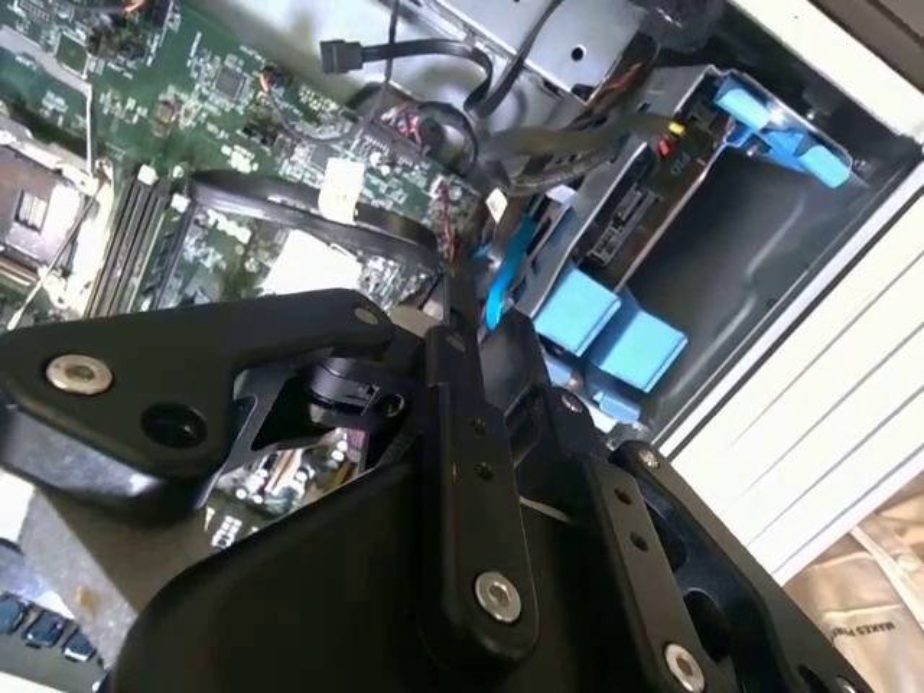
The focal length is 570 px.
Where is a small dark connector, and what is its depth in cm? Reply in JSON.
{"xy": [341, 57], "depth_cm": 26.2}
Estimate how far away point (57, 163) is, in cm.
30.7
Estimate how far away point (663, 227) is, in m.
0.195
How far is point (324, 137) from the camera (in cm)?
30.6
